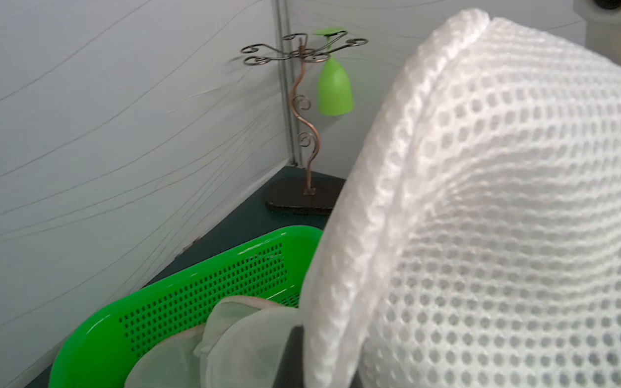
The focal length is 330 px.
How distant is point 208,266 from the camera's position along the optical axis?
19.97 inches

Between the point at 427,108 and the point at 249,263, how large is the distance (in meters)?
0.499

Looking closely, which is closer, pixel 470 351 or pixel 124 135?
pixel 470 351

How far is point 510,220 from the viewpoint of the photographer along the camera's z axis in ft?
0.273

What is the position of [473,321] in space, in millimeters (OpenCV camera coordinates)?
(42, 30, 89)

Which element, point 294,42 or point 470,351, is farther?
point 294,42

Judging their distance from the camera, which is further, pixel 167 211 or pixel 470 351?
pixel 167 211

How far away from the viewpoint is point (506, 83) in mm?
74

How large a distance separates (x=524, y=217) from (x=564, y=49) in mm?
42

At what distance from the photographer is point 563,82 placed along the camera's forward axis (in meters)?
0.079

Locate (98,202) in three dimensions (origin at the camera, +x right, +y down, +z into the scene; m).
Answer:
(-0.330, 0.010, 0.534)

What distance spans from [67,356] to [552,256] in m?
0.496

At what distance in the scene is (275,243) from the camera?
0.550 m

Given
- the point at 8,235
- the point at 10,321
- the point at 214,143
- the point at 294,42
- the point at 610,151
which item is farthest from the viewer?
the point at 294,42

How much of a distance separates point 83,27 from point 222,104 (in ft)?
0.938

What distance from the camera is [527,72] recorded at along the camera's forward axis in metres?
0.076

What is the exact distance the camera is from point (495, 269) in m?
0.087

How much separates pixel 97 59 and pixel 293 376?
21.50 inches

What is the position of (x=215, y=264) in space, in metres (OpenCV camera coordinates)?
(-0.140, 0.096, 0.511)

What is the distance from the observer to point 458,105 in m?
0.071

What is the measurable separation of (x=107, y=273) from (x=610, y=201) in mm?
657

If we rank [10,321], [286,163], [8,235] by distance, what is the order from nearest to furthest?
[8,235] < [10,321] < [286,163]

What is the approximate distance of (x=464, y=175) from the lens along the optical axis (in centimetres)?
7.7
